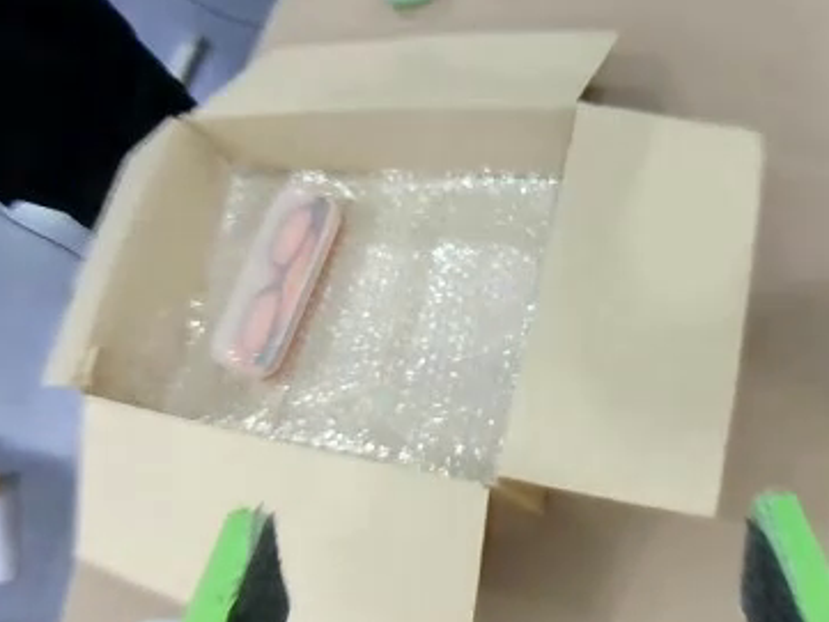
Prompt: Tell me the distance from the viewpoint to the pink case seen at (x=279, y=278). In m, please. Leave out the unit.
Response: 0.65

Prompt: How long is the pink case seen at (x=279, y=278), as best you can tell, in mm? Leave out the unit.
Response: 160

